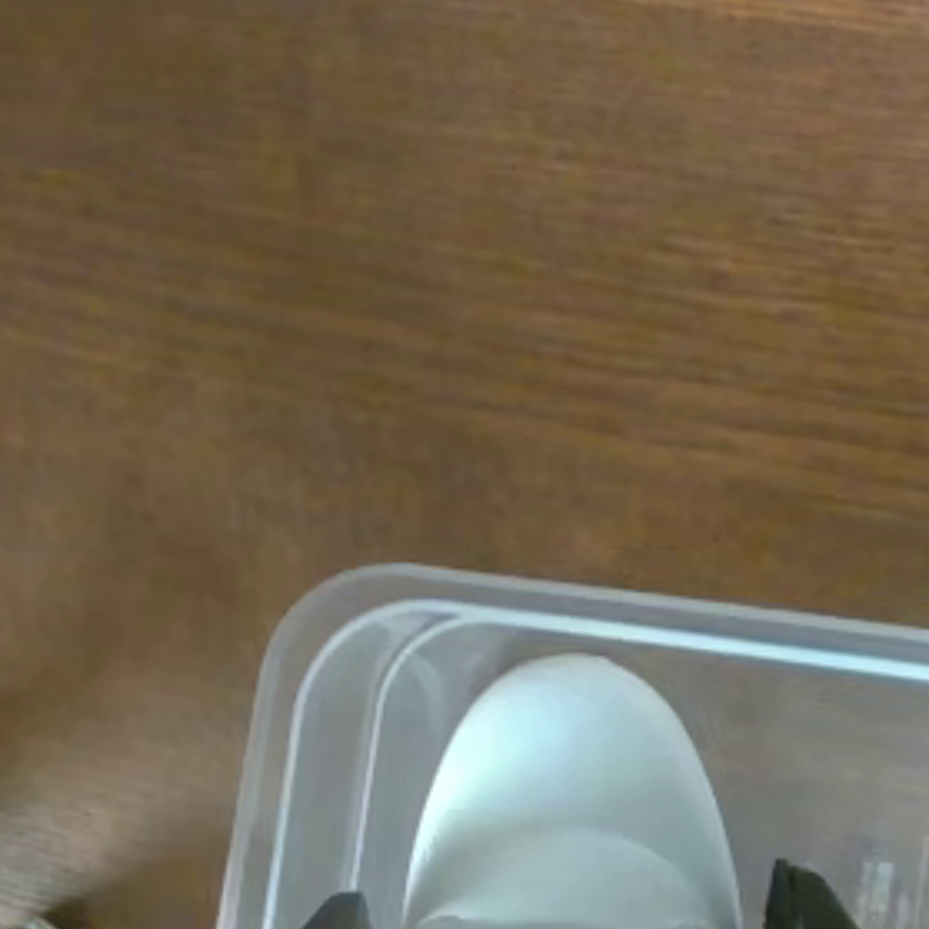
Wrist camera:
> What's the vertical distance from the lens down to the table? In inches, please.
9.7
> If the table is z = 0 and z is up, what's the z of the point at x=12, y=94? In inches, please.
0.0
